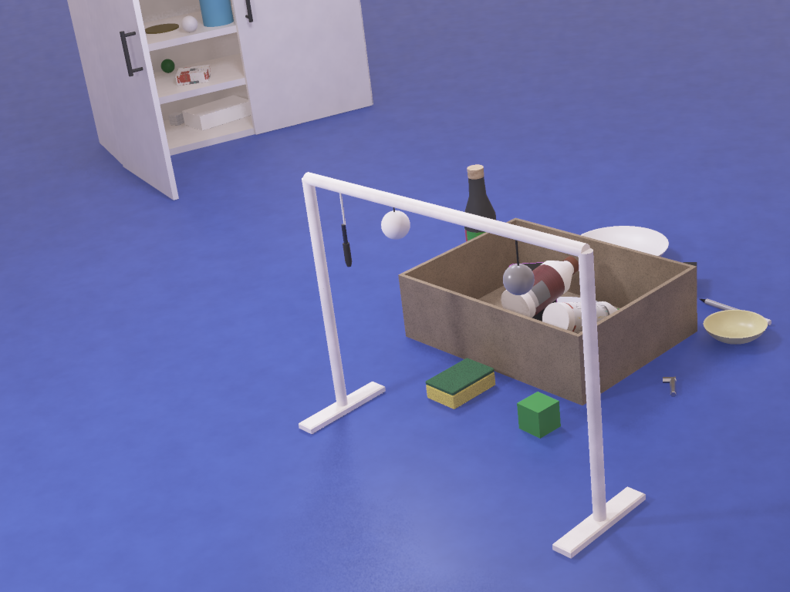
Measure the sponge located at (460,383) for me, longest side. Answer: 0.11 meters
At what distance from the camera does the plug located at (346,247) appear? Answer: 1.79 meters
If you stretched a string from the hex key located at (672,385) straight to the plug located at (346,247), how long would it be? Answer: 0.55 meters
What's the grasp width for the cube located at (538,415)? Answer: 0.06 meters
